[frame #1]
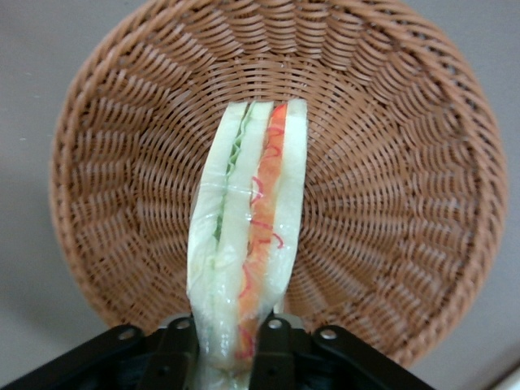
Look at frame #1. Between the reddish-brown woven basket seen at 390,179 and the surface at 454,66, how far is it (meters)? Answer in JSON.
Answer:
{"value_m": 0.084}
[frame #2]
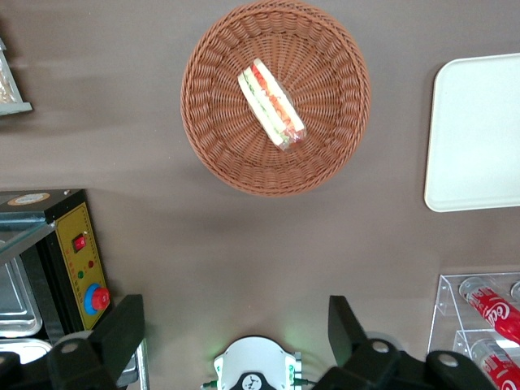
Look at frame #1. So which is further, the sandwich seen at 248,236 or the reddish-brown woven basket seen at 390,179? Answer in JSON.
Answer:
{"value": "reddish-brown woven basket"}
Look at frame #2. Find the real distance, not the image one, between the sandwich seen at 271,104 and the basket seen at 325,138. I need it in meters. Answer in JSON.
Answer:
{"value_m": 0.142}
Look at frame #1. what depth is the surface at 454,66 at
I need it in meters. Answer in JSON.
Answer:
{"value_m": 0.170}
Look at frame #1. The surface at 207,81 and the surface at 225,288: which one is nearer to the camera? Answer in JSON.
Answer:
{"value": "surface at 225,288"}
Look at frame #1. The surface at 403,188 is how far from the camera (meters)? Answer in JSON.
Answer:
{"value_m": 0.232}
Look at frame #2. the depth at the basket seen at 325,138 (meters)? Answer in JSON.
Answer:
{"value_m": 0.545}
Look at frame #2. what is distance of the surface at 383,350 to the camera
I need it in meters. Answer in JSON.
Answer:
{"value_m": 0.101}
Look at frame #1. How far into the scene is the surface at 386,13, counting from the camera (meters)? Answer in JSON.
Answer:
{"value_m": 0.168}
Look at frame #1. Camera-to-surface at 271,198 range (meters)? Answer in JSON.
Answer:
{"value_m": 0.146}
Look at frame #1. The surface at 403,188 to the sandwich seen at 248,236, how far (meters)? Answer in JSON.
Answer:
{"value_m": 0.148}
